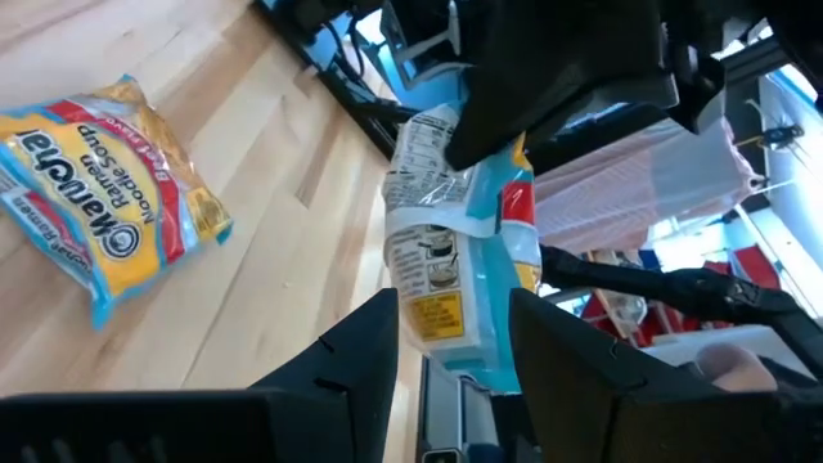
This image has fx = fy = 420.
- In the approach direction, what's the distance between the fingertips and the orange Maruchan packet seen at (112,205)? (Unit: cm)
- ~13.7 cm
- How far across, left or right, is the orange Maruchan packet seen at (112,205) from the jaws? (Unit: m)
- left: 0.189 m
